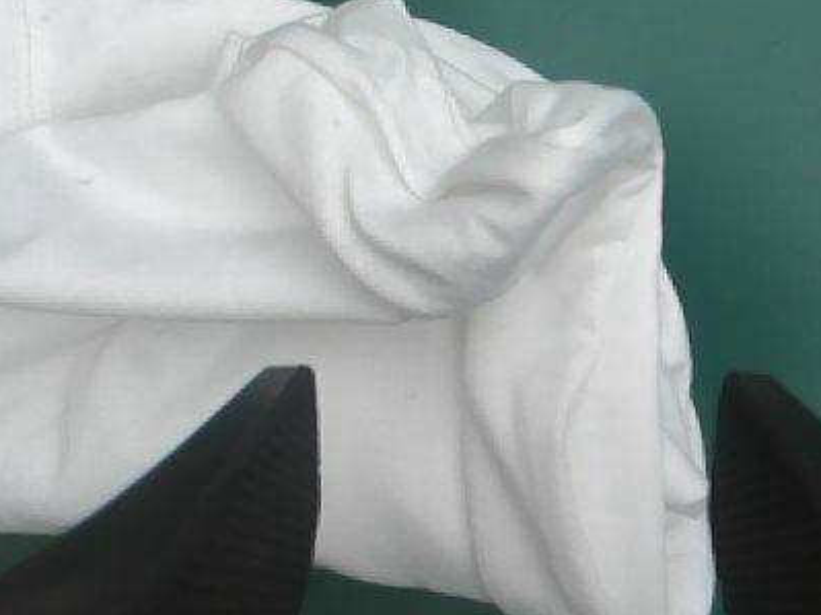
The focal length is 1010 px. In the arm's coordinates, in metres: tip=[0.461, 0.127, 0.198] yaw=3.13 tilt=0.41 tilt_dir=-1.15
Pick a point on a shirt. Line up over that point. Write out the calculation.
Shirt: at (157, 200)
Spot straight below the gripper: (568, 361)
Error right in the image ≈ -0.083 m
Error up in the image ≈ 0.027 m
Image right, in the arm's axes = (cos(yaw), sin(yaw)) = (cos(3.13), sin(3.13)) = (-1.000, 0.012)
Image up, in the arm's axes = (-sin(yaw), cos(yaw)) = (-0.012, -1.000)
Move = error right × image right + error up × image up = -0.083 × (-1.000, 0.012) + 0.027 × (-0.012, -1.000) = (0.083, -0.028) m
Target = tip + move = (0.461, 0.127) + (0.083, -0.028) = (0.544, 0.099) m
Length of the move = √(0.083² + (-0.028)²) = 0.088 m
Already lined up (within 0.02 m)? 0.088 ≥ 0.02, so no
